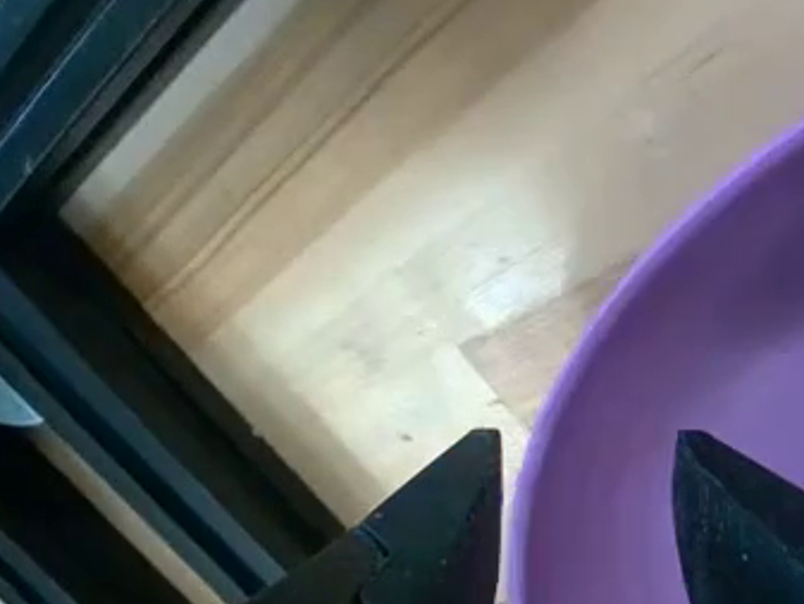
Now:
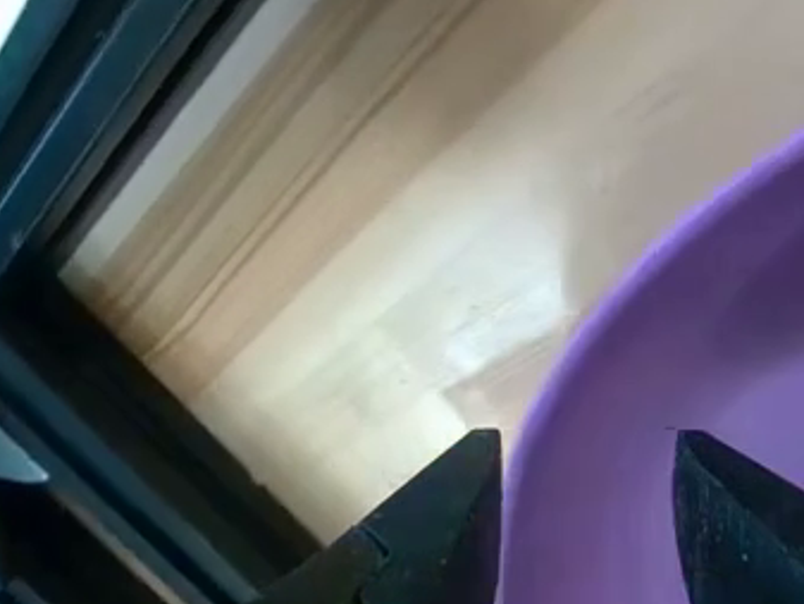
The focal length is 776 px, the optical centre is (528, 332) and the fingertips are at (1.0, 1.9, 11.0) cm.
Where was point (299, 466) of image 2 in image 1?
[303, 420]
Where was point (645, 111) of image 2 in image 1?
[690, 66]
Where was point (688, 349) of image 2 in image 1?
[699, 328]
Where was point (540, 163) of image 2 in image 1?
[574, 118]
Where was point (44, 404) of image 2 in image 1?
[41, 344]
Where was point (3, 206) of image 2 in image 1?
[15, 128]
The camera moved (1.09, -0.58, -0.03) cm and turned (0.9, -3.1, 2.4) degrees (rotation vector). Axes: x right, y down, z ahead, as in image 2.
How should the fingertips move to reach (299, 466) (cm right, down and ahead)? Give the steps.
Match in image 1: (303, 420)
Lens distortion: small
Corrected for the turn = (303, 420) rotated by (-0.9, 3.1, -2.4) degrees = (352, 439)
Parallax in x = 352 - 299 = 53 px
Pixels from centre = 352 - 528 = -176 px
Depth = (focal length * move right - pixels from centre * move ahead) / parallax = (776 * 1.09 - (-176) * (-0.03)) / 53 = (845.84 - 5.28) / 53 = 840.56 / 53 = 15.9 cm
Right of the camera = (x - centre x) * depth / focal length = (299 - 528) * 15.9 / 776 = -4.7 cm
Down from the camera = (y - centre y) * depth / focal length = (466 - 332) * 15.9 / 776 = 2.7 cm
From the fingertips = (right, down, depth) - fingertips = (-4.7, 2.7, 15.9) - (1.0, 1.9, 11.0) = (-5.7, 0.8, 4.9) cm
If I closed now, would that point be between the fingertips? no
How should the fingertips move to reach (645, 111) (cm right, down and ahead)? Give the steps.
Match in image 1: (690, 66)
Lens distortion: small
Corrected for the turn = (690, 66) rotated by (-0.9, 3.1, -2.4) degrees = (722, 69)
Parallax in x = 722 - 645 = 77 px
Pixels from centre = 722 - 528 = 194 px
Depth = (focal length * move right - pixels from centre * move ahead) / parallax = (776 * 1.09 - 194 * (-0.03)) / 77 = (845.84 - (-5.82)) / 77 = 851.66 / 77 = 11.1 cm
Right of the camera = (x - centre x) * depth / focal length = (645 - 528) * 11.1 / 776 = 1.7 cm
Down from the camera = (y - centre y) * depth / focal length = (111 - 332) * 11.1 / 776 = -3.2 cm
From the fingertips = (right, down, depth) - fingertips = (1.7, -3.2, 11.1) - (1.0, 1.9, 11.0) = (0.7, -5.1, 0.1) cm
If I closed now, would that point be between the fingertips? no
